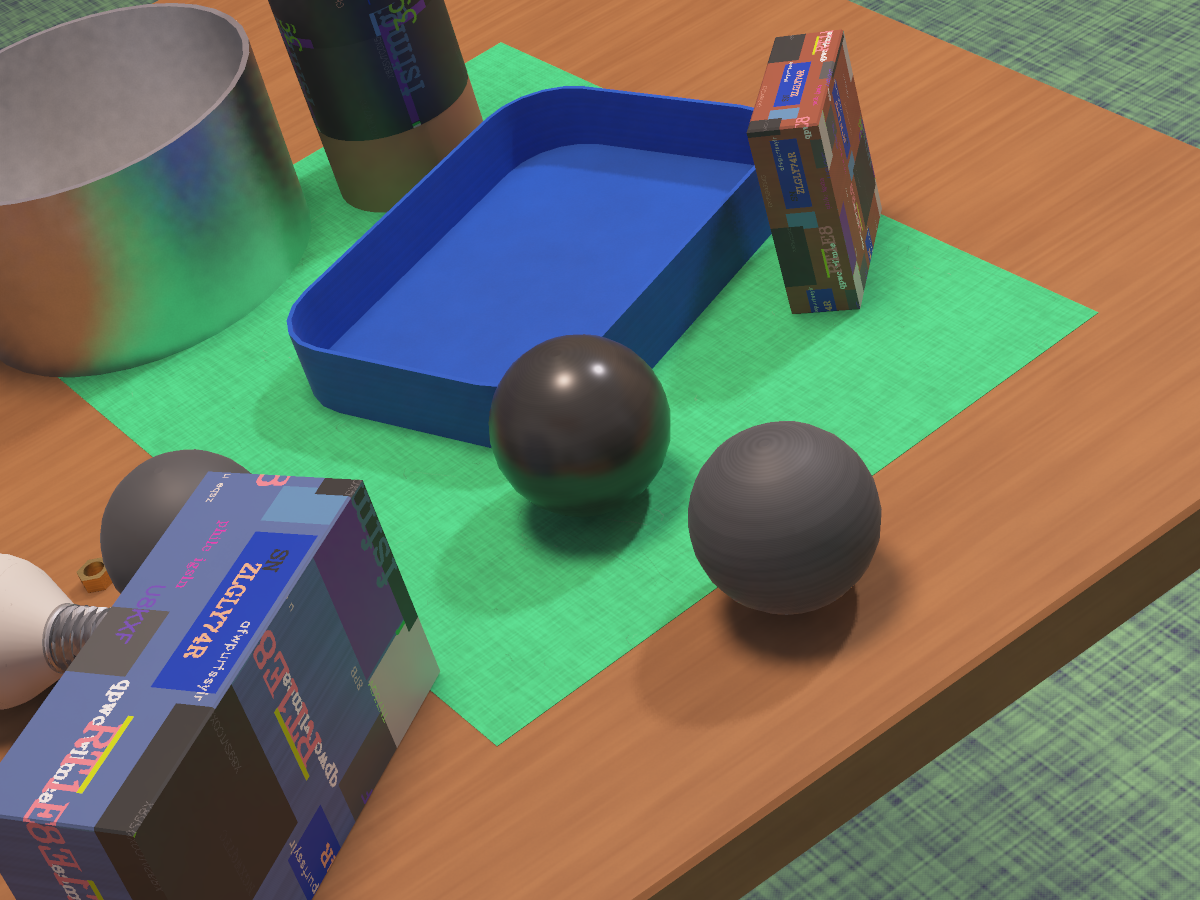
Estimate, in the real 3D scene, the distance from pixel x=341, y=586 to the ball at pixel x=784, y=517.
around 149 millimetres
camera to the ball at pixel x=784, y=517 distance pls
around 790 millimetres
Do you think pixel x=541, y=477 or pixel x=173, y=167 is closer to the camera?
pixel x=541, y=477
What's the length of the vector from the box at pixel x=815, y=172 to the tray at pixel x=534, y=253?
around 172 millimetres
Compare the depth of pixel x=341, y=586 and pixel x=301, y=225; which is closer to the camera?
pixel x=341, y=586
